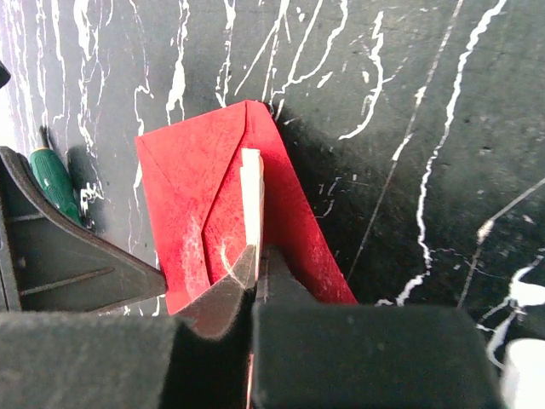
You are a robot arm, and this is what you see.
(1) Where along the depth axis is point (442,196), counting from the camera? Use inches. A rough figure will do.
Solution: 4
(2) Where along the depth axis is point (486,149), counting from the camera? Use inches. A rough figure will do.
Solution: 4
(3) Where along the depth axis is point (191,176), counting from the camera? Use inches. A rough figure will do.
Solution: 8
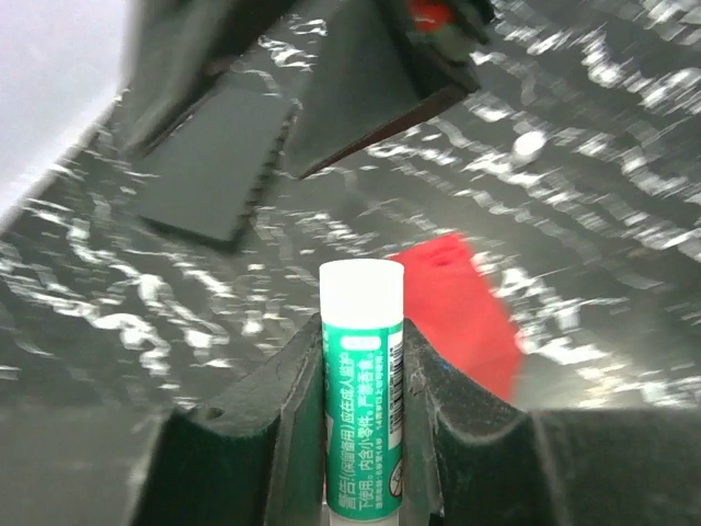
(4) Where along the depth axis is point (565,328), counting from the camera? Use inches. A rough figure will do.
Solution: 15
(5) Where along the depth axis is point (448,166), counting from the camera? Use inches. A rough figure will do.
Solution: 18
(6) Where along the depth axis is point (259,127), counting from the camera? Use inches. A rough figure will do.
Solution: 18
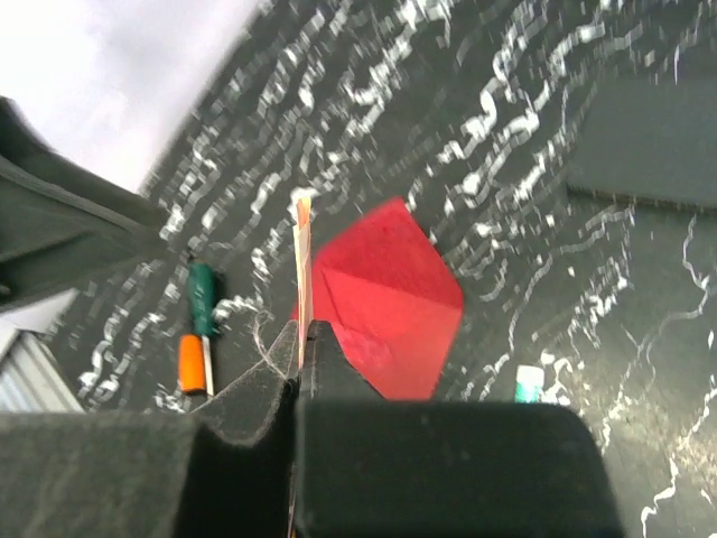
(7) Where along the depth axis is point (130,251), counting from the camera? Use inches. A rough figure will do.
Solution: 9
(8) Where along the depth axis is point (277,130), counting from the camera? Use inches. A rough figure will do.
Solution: 23
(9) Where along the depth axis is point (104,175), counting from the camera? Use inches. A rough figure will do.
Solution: 26
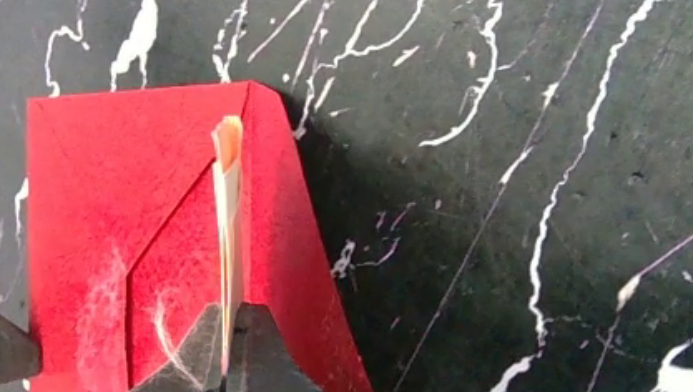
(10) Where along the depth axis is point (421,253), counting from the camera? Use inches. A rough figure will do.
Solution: 7
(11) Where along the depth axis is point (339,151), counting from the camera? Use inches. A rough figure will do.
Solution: 7
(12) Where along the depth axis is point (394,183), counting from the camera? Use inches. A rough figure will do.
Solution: 7
